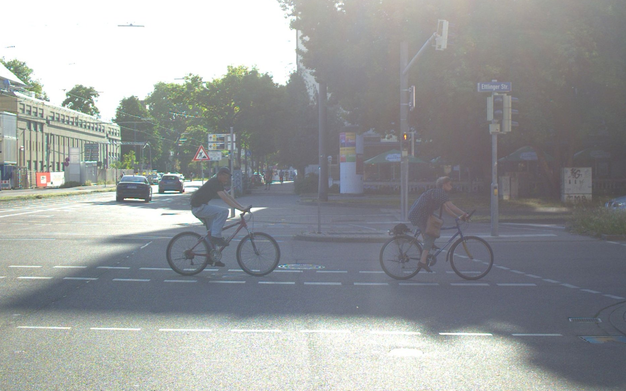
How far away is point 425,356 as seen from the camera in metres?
10.3

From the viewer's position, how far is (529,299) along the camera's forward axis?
1483 centimetres

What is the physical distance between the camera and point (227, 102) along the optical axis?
251 feet

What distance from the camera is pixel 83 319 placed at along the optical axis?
12.2 m

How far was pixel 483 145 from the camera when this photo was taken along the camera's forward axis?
51.0 m

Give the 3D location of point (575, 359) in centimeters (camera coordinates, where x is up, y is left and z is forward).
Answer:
(-144, -232, 1012)

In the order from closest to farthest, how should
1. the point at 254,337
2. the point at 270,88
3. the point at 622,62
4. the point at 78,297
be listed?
the point at 254,337
the point at 78,297
the point at 622,62
the point at 270,88

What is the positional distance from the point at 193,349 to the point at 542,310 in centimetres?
524

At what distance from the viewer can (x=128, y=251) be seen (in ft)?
71.2

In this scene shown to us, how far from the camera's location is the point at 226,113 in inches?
3122

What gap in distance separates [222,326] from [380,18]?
1389 inches

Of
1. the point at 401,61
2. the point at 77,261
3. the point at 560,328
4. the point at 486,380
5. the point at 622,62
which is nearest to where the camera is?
the point at 486,380

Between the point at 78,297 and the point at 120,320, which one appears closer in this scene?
the point at 120,320

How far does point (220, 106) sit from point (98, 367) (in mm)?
70525

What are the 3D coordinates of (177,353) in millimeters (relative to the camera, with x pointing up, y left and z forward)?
(-1376, 1183, 9993)

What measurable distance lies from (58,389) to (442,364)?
3311mm

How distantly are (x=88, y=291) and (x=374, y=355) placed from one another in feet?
19.1

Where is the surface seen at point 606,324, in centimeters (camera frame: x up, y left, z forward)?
(-140, -321, 1251)

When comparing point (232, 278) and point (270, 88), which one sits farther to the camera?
point (270, 88)

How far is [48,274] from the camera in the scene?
17.1m

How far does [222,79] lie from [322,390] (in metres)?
70.2

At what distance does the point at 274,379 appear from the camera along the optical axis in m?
8.84

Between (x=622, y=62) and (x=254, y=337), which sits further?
(x=622, y=62)
